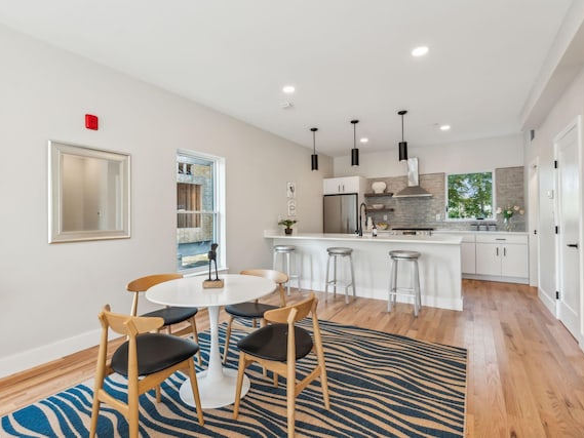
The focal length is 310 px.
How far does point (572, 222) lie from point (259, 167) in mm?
3933

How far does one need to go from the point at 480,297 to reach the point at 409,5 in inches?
165

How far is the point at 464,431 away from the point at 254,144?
4.33m

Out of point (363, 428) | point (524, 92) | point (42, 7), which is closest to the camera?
point (363, 428)

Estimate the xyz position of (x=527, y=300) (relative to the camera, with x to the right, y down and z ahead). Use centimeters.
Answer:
(338, 117, 461)

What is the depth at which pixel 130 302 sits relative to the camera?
3183mm

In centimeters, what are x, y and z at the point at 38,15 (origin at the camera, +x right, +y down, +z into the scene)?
(-190, -152, 222)

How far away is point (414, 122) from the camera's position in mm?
5006

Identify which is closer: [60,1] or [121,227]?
[60,1]

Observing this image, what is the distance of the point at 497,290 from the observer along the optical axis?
5.19m

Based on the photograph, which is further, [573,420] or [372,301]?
[372,301]

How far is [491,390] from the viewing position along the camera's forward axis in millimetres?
2223

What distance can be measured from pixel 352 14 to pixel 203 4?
3.56 feet

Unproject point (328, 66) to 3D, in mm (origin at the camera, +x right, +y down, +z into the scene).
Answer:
(361, -1519, 3085)

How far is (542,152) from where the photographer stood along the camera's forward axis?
4400 millimetres

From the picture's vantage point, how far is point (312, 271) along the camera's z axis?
517cm

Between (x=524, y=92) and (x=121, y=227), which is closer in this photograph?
(x=121, y=227)

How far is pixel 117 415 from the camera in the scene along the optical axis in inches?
73.4

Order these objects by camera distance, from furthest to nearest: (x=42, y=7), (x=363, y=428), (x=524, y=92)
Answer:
(x=524, y=92)
(x=42, y=7)
(x=363, y=428)

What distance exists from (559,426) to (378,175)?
19.0 ft

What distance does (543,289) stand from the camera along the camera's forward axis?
14.7 ft

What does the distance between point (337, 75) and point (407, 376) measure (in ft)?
9.50

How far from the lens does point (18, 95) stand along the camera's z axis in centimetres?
238
